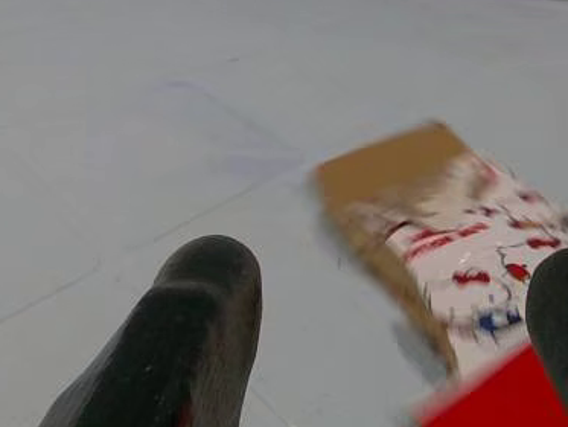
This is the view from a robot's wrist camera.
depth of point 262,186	10.8 inches
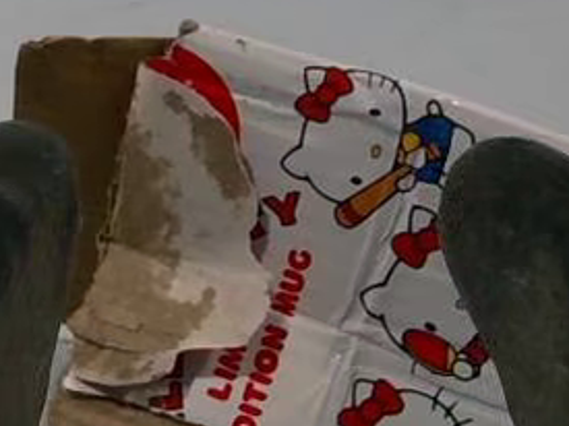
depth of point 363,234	6.6 inches
